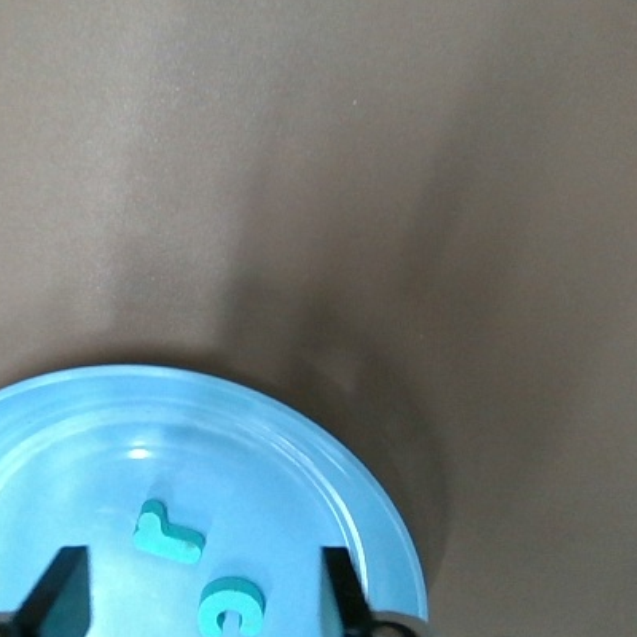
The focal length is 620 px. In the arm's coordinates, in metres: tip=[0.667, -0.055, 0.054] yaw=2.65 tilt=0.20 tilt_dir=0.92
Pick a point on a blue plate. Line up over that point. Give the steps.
Blue plate: at (203, 494)
Spot straight below the gripper: (217, 478)
Gap right in the image ≈ -0.006 m
Gap up in the image ≈ -0.006 m
Image right, in the arm's axes = (cos(yaw), sin(yaw)) = (cos(2.65), sin(2.65)) = (-0.882, 0.472)
Image up, in the arm's axes = (-sin(yaw), cos(yaw)) = (-0.472, -0.882)
Move = gap right × image right + gap up × image up = -0.006 × (-0.882, 0.472) + (-0.006) × (-0.472, -0.882) = (0.008, 0.002) m
Target = tip + move = (0.667, -0.055) + (0.008, 0.002) = (0.675, -0.053) m
Length of the move = √(0.008² + 0.002²) = 0.008 m
Lined up already (within 0.02 m)? 0.008 < 0.02, so yes
